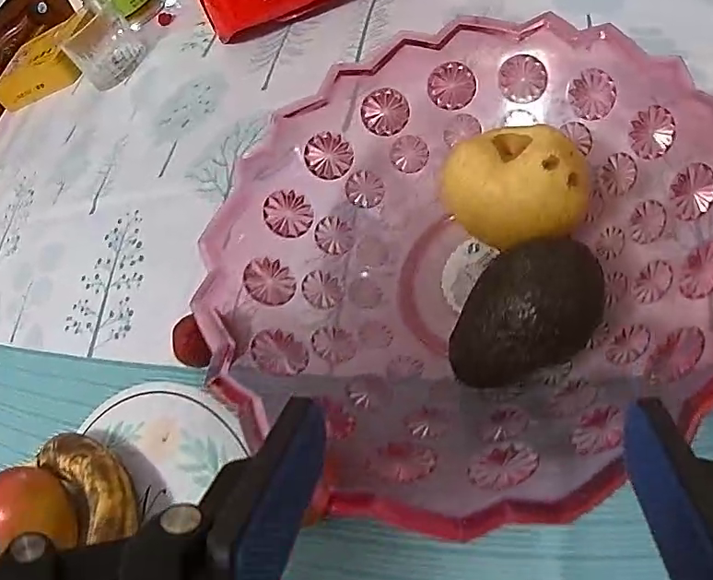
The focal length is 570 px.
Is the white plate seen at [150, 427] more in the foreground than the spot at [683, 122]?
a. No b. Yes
a. No
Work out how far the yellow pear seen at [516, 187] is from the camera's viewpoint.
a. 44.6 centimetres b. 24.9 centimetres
b. 24.9 centimetres
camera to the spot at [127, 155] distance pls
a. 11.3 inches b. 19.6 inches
b. 19.6 inches
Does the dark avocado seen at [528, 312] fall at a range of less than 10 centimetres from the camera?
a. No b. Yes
a. No
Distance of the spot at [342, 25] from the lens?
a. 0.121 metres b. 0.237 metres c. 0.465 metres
c. 0.465 metres
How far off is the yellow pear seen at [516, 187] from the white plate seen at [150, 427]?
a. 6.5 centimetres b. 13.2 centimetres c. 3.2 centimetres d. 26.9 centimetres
d. 26.9 centimetres
